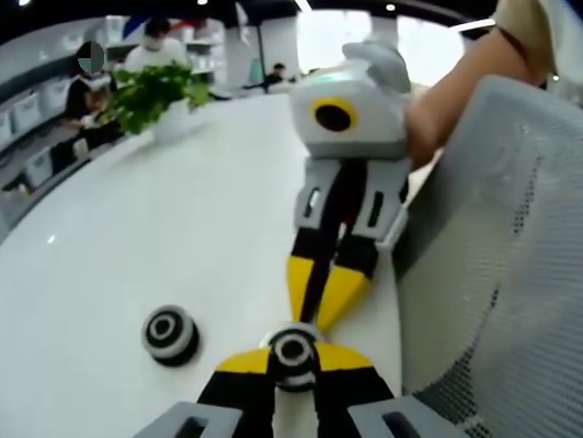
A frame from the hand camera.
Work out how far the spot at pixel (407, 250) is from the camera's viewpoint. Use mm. 213 mm
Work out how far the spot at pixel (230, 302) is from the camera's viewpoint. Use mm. 169 mm
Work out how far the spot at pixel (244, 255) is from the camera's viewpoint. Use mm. 212 mm
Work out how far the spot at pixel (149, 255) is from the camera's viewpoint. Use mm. 221 mm
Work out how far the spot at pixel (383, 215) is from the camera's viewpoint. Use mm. 139 mm
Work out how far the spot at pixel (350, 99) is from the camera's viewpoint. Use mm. 120 mm
